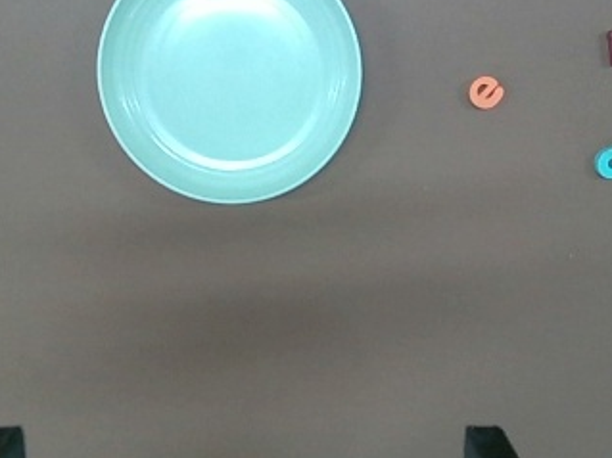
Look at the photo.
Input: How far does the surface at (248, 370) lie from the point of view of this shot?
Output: ~633 mm
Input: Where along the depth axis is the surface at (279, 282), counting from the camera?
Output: ~614 mm
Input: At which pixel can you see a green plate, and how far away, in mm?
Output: (231, 71), 563 mm
